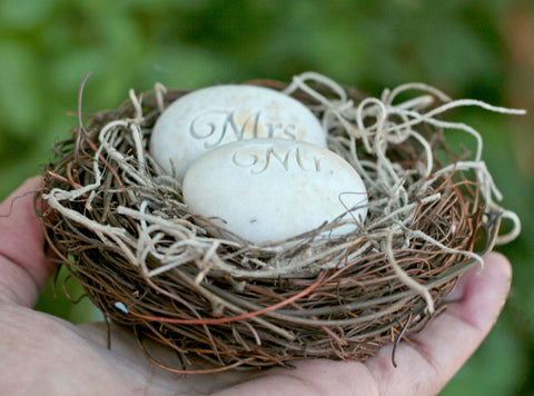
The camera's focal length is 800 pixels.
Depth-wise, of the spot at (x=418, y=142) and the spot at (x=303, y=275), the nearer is the spot at (x=303, y=275).
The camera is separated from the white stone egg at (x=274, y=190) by 203 millimeters.
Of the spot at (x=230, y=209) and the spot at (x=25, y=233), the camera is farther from the spot at (x=25, y=233).
